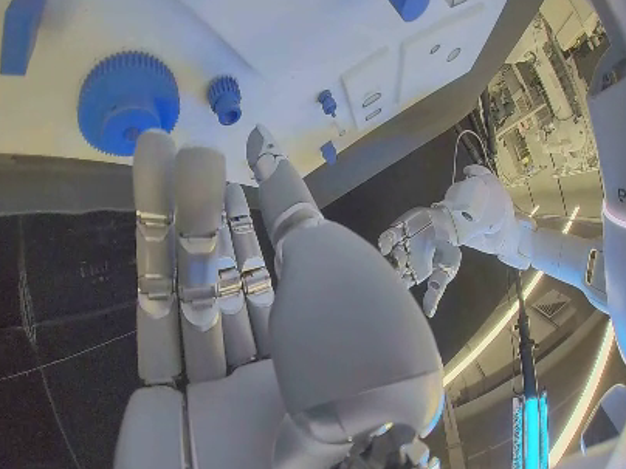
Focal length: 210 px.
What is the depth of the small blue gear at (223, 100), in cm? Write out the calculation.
Physical span ~ 2.6 cm
Endpoints: (223, 76), (223, 124)
Span in pixels = 124 - 76 = 48 px
Distance from the camera = focal length * physical span / span in pixels = 210 * 2.6 / 48 = 11.4 cm
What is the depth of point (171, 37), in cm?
7.7
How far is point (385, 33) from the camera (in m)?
0.13
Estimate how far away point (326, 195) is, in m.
0.60
